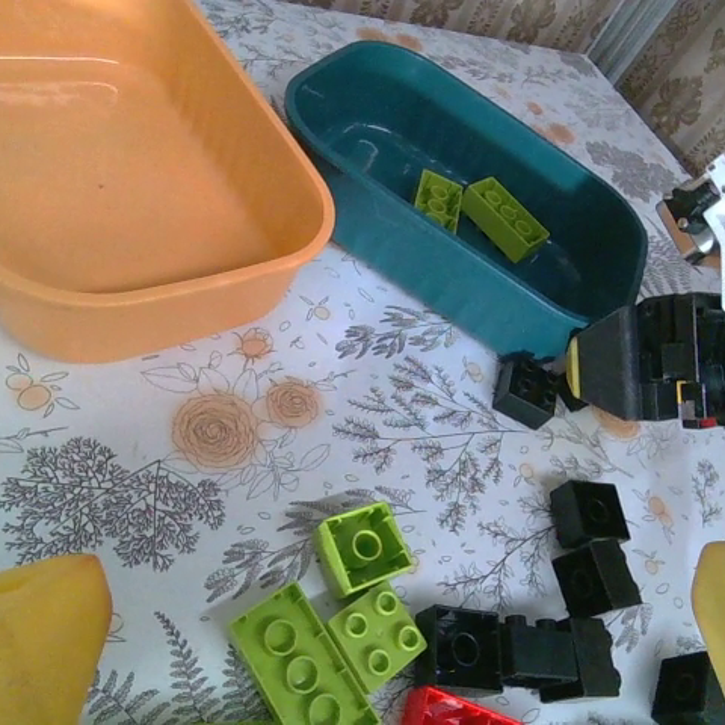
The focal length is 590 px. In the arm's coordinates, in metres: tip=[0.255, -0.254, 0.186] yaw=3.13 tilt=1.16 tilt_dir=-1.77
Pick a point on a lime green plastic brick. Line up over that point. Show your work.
Lime green plastic brick: at (304, 680)
Spot straight below the gripper: (218, 717)
Error right in the image: about 0.029 m
Error up in the image: about 0.013 m
Image right, in the arm's axes = (cos(yaw), sin(yaw)) = (cos(3.13), sin(3.13)) = (-1.000, 0.012)
Image up, in the arm's axes = (-sin(yaw), cos(yaw)) = (-0.012, -1.000)
Move = error right * image right + error up * image up = 0.029 * (-1.000, 0.012) + 0.013 * (-0.012, -1.000) = (-0.029, -0.013) m
New position = tip + move = (0.255, -0.254) + (-0.029, -0.013) = (0.226, -0.267) m
Distance to move = sqrt((-0.029)^2 + (-0.013)^2) = 0.032 m
Lined up before the move (within 0.02 m)? 0.032 >= 0.02, so no
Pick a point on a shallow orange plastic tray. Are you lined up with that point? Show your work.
Shallow orange plastic tray: at (133, 204)
Spot straight below the gripper: (218, 717)
Error right in the image: about -0.092 m
Error up in the image: about 0.241 m
Image right, in the arm's axes = (cos(yaw), sin(yaw)) = (cos(3.13), sin(3.13)) = (-1.000, 0.012)
Image up, in the arm's axes = (-sin(yaw), cos(yaw)) = (-0.012, -1.000)
Move = error right * image right + error up * image up = -0.092 * (-1.000, 0.012) + 0.241 * (-0.012, -1.000) = (0.089, -0.242) m
New position = tip + move = (0.255, -0.254) + (0.089, -0.242) = (0.344, -0.496) m
Distance to move = sqrt(0.089^2 + (-0.242)^2) = 0.258 m
Lined up (within 0.02 m)? 0.258 >= 0.02, so no
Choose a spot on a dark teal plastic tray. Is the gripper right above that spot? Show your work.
Dark teal plastic tray: at (375, 112)
Spot straight below the gripper: (218, 717)
Error right in the image: about 0.041 m
Error up in the image: about 0.396 m
Image right, in the arm's axes = (cos(yaw), sin(yaw)) = (cos(3.13), sin(3.13)) = (-1.000, 0.012)
Image up, in the arm's axes = (-sin(yaw), cos(yaw)) = (-0.012, -1.000)
Move = error right * image right + error up * image up = 0.041 * (-1.000, 0.012) + 0.396 * (-0.012, -1.000) = (-0.046, -0.396) m
New position = tip + move = (0.255, -0.254) + (-0.046, -0.396) = (0.209, -0.650) m
Distance to move = sqrt((-0.046)^2 + (-0.396)^2) = 0.399 m
Lined up (within 0.02 m)? 0.399 >= 0.02, so no
